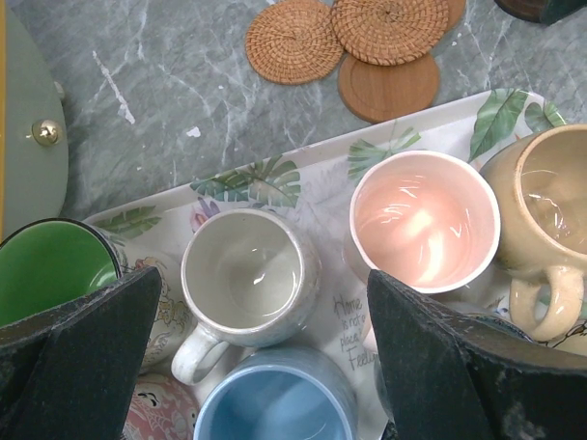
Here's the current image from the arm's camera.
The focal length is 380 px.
The tan cup at column 536, row 178 closer than 200 mm to the fingertips? Answer: no
How far should the end effector advance along its axis to be level with the tray at column 307, row 183? Answer: approximately 166 mm
Is the gripper to the left of the tray at column 307, row 183 in the image? Answer: yes
